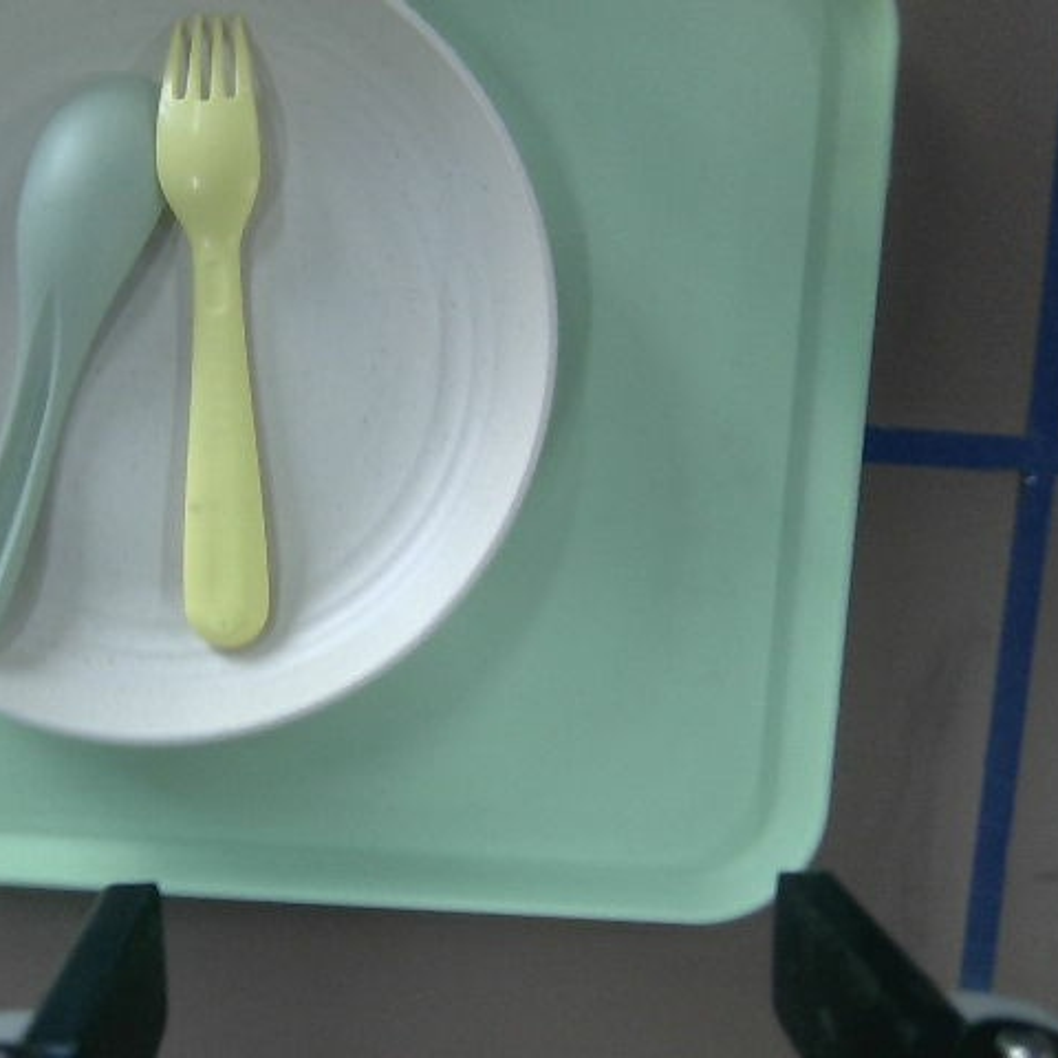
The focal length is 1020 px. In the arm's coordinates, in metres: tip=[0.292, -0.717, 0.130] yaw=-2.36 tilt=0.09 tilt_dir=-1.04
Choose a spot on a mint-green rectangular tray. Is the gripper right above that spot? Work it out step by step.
Mint-green rectangular tray: pixel (605, 748)
Spot straight below the gripper: (424, 736)
Offset right in the picture ≈ 0.050 m
Offset up in the picture ≈ -0.005 m
Picture right, in the arm's axes = (cos(yaw), sin(yaw)) = (cos(-2.36), sin(-2.36)) = (-0.710, -0.704)
Picture up, in the arm's axes = (-sin(yaw), cos(yaw)) = (0.704, -0.710)
Move = offset right · picture right + offset up · picture up = 0.050 · (-0.710, -0.704) + (-0.005) · (0.704, -0.710) = (-0.039, -0.032) m
Target = tip + move = (0.292, -0.717) + (-0.039, -0.032) = (0.253, -0.749) m
Distance to move = √((-0.039)² + (-0.032)²) = 0.050 m
Lined up (within 0.02 m)? 0.050 ≥ 0.02, so no
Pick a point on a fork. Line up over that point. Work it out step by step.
Fork: pixel (208, 120)
Spot straight below the gripper: (424, 736)
Offset right in the picture ≈ -0.052 m
Offset up in the picture ≈ 0.161 m
Picture right, in the arm's axes = (cos(yaw), sin(yaw)) = (cos(-2.36), sin(-2.36)) = (-0.710, -0.704)
Picture up, in the arm's axes = (-sin(yaw), cos(yaw)) = (0.704, -0.710)
Move = offset right · picture right + offset up · picture up = -0.052 · (-0.710, -0.704) + 0.161 · (0.704, -0.710) = (0.150, -0.078) m
Target = tip + move = (0.292, -0.717) + (0.150, -0.078) = (0.442, -0.795) m
Distance to move = √(0.150² + (-0.078)²) = 0.169 m
Lined up before the move (within 0.02 m)? 0.169 ≥ 0.02, so no
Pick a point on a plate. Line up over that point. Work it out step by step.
Plate: pixel (404, 314)
Spot straight below the gripper: (424, 736)
Offset right in the picture ≈ -0.003 m
Offset up in the picture ≈ 0.115 m
Picture right, in the arm's axes = (cos(yaw), sin(yaw)) = (cos(-2.36), sin(-2.36)) = (-0.710, -0.704)
Picture up, in the arm's axes = (-sin(yaw), cos(yaw)) = (0.704, -0.710)
Move = offset right · picture right + offset up · picture up = -0.003 · (-0.710, -0.704) + 0.115 · (0.704, -0.710) = (0.083, -0.080) m
Target = tip + move = (0.292, -0.717) + (0.083, -0.080) = (0.375, -0.797) m
Distance to move = √(0.083² + (-0.080)²) = 0.115 m
Lined up before the move (within 0.02 m)? 0.115 ≥ 0.02, so no
